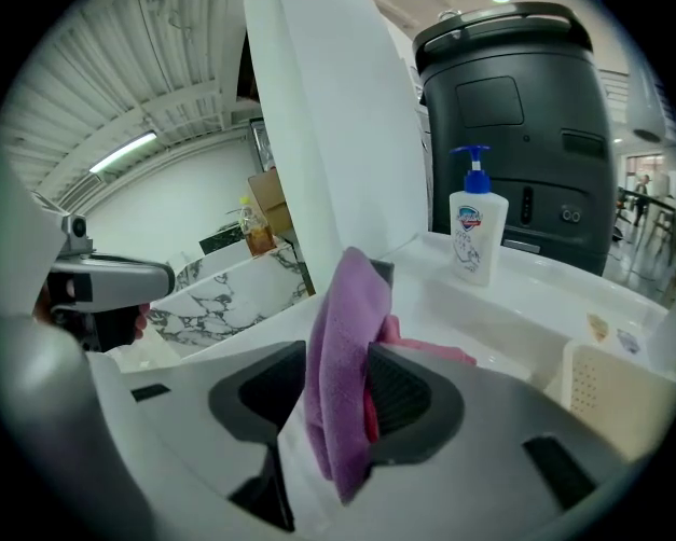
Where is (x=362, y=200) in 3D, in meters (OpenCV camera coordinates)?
(0.036, -0.100, 0.222)

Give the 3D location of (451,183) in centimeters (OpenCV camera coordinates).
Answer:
(32.2, -24.4, 37.2)

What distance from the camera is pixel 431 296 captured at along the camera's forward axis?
0.211 meters

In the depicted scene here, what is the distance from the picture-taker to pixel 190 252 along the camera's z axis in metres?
2.698

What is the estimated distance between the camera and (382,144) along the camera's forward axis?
20.9 centimetres

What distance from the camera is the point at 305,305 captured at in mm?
201

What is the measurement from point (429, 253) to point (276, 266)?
37.2 centimetres

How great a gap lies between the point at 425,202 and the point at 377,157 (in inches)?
6.31

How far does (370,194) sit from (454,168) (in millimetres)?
337

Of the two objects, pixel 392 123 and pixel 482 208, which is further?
pixel 392 123

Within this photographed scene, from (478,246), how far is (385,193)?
15.6cm

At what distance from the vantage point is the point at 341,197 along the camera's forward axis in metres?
0.203

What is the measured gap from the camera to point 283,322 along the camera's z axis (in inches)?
7.31

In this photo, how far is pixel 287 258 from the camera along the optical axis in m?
0.443

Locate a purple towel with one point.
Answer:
(353, 306)

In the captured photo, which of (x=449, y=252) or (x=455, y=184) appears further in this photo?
(x=455, y=184)

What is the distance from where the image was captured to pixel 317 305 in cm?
20.0

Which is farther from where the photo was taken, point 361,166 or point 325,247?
point 325,247
